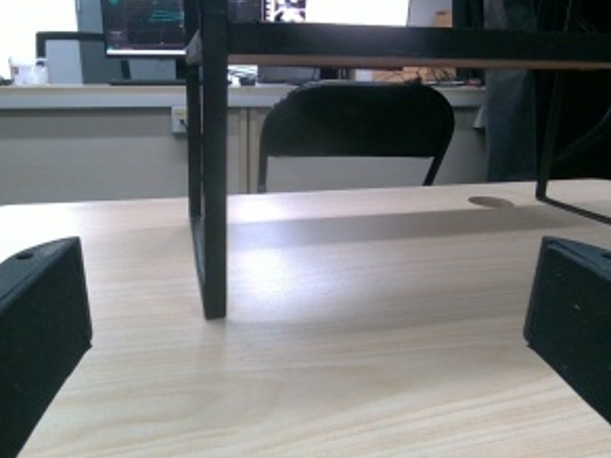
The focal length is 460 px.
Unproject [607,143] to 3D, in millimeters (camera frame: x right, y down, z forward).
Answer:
(902, -258, 1447)

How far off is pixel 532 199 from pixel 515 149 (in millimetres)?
877

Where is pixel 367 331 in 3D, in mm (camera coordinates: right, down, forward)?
(34, 58, 265)

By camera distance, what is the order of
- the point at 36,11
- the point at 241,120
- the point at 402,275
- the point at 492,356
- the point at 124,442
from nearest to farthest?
the point at 124,442 < the point at 492,356 < the point at 402,275 < the point at 241,120 < the point at 36,11

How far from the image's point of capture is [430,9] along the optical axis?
410.5cm

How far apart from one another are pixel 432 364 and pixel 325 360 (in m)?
0.053

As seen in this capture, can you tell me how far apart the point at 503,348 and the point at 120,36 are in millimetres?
1791

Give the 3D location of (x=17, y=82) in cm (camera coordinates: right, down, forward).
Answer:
(-93.3, -47.5, 137.8)

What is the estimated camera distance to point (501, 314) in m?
0.289

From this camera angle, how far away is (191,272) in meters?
0.338

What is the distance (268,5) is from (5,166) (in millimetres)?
1160

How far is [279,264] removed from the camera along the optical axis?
356 mm

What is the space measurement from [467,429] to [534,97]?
4.544 ft

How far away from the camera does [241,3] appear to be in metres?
1.753

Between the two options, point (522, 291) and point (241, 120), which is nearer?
point (522, 291)

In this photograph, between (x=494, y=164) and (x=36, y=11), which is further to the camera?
(x=36, y=11)

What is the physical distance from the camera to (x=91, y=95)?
3.788ft

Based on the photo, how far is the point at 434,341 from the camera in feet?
0.842

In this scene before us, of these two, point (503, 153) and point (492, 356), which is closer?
point (492, 356)

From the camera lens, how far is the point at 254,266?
351 millimetres

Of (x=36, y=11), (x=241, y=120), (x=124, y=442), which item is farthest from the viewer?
(x=36, y=11)

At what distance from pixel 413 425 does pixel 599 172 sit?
156.3 cm

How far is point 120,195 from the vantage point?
1.255 meters
